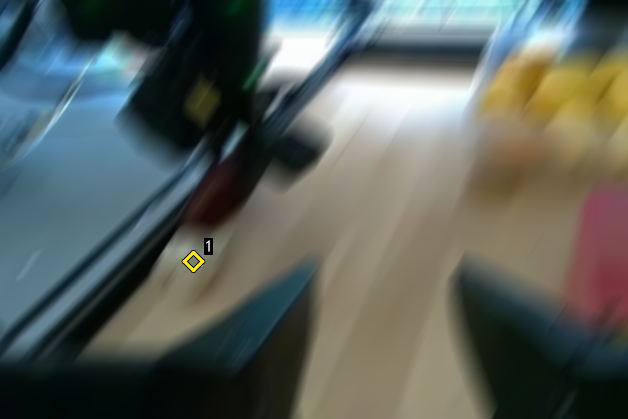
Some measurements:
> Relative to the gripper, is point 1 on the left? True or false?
True
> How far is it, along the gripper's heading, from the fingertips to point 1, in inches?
6.6 inches more.
